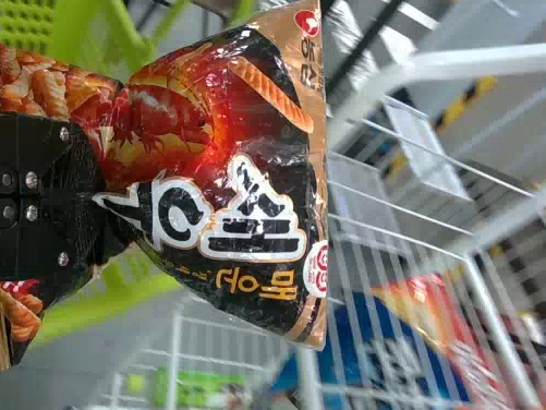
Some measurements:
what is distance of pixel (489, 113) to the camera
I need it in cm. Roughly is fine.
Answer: 185 cm
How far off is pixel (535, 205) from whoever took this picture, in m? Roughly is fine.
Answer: 0.45 m
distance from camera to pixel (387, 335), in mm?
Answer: 431 mm
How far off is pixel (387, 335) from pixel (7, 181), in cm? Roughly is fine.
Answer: 39 cm
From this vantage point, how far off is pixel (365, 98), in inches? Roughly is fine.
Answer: 13 in
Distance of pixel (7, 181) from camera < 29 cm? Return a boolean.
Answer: True
